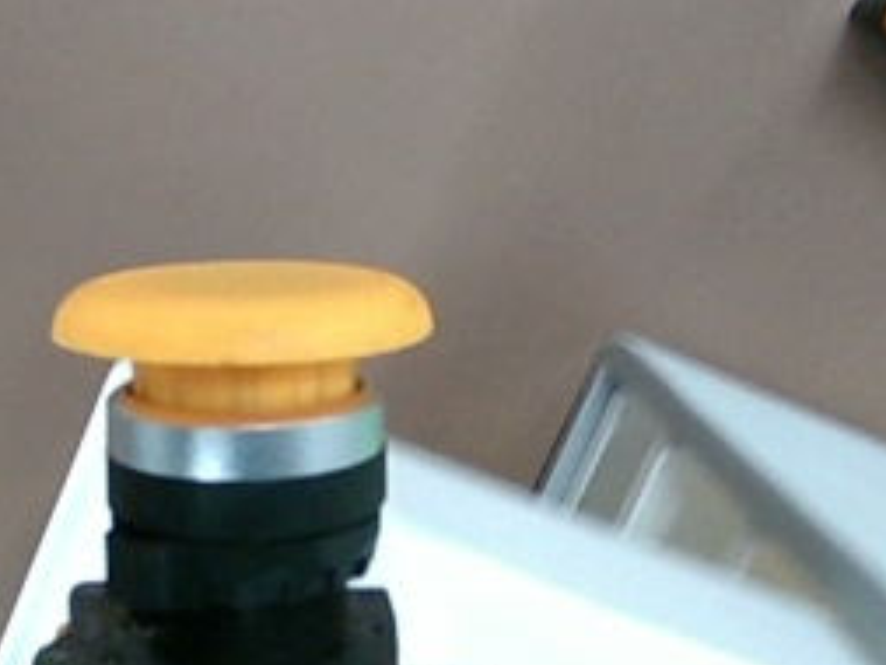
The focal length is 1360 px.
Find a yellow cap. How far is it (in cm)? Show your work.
Pixel: (229, 341)
Edges: (65, 348), (429, 332)
Apparent size = √((429 - 65)² + (348 - 332)²) = 364 px
Real size ≈ 3.8 cm
Depth = focal length · real size / apparent size = 1360 · 3.8 / 364 = 14.2 cm
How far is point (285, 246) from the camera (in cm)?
48.3
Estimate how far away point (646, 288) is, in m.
0.489
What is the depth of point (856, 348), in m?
0.495
